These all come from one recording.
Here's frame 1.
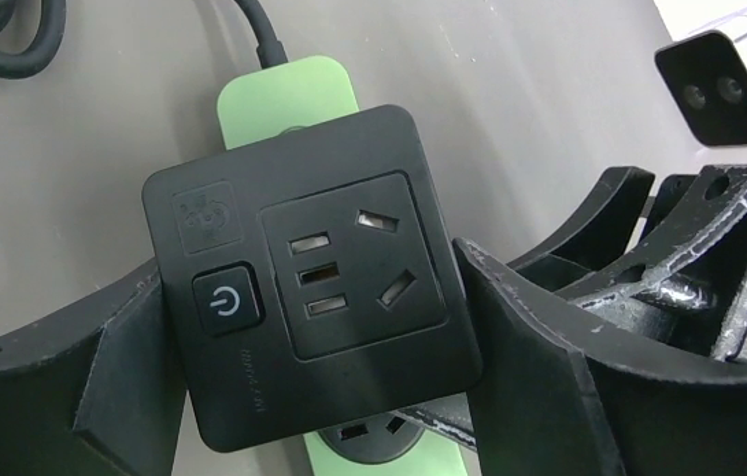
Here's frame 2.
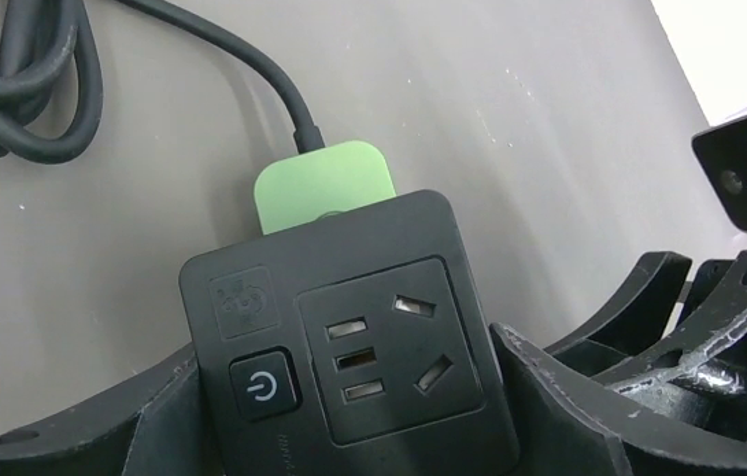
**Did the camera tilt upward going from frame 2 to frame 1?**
No

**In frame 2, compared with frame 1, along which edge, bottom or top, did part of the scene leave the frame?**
Bottom

